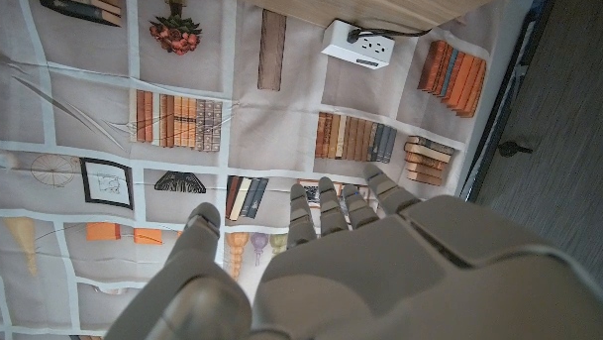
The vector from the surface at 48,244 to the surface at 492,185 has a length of 197.1 cm.
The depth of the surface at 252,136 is 52.7 cm.
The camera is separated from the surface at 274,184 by 55.9 cm.
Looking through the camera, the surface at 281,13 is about 48.8 cm away.
